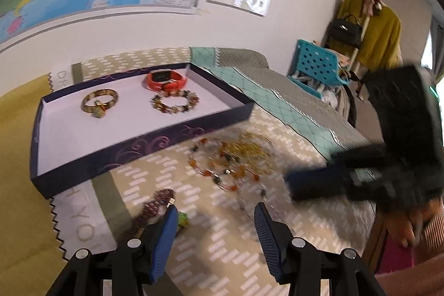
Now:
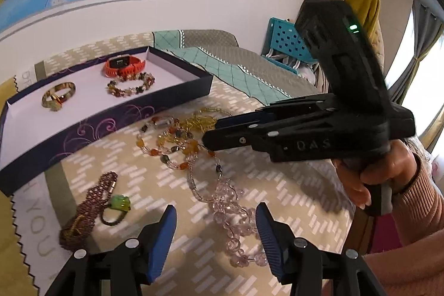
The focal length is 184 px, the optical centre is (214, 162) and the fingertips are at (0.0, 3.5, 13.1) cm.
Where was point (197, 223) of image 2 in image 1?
[247, 239]
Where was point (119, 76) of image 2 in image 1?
[163, 91]
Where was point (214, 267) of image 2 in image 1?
[259, 276]
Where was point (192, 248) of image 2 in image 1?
[241, 261]
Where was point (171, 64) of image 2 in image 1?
[212, 84]
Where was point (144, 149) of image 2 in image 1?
[197, 169]
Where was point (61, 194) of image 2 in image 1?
[112, 205]
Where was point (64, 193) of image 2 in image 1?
[116, 204]
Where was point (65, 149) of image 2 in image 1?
[117, 161]
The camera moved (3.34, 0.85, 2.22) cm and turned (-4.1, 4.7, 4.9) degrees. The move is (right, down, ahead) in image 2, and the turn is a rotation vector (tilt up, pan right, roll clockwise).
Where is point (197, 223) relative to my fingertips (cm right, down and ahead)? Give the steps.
In image 1: (247, 239)
Lens distortion: small
Without the rotation = (247, 239) rotated by (4.1, -4.7, -4.9) degrees = (237, 221)
Disparity in x = 237 - 197 = 40 px
Pixels from centre = 237 - 214 = 23 px
Depth = (focal length * move right - pixels from centre * move ahead) / disparity = (184 * 3.34 - 23 * 2.22) / 40 = (614.56 - 51.06) / 40 = 563.5 / 40 = 14.1 cm
Right of the camera ≈ -1.4 cm
Down from the camera ≈ 4.8 cm
From the fingertips = (right, down, depth) - fingertips = (-1.4, 4.8, 14.1) - (0.0, 3.5, 13.1) = (-1.4, 1.3, 1.0) cm
If I closed now, would that point be between the fingertips? maybe
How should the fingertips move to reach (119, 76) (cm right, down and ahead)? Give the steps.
In image 1: (163, 91)
Lens distortion: too large to triangulate
Depth ≈ 23.6 cm
Right of the camera ≈ -15.0 cm
Down from the camera ≈ -13.6 cm
From the fingertips = (right, down, depth) - fingertips = (-15.0, -13.6, 23.6) - (0.0, 3.5, 13.1) = (-15.0, -17.1, 10.5) cm
If I closed now, would that point be between the fingertips? no
